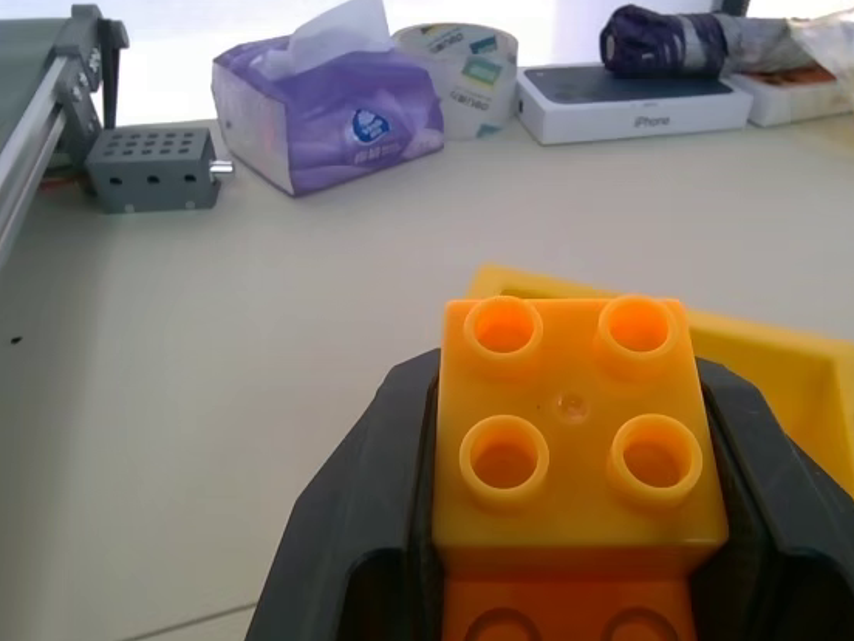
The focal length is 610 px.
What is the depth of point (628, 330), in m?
0.081
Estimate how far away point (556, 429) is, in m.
0.072
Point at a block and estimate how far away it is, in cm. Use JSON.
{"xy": [573, 440], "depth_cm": 7.2}
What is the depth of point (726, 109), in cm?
47.9
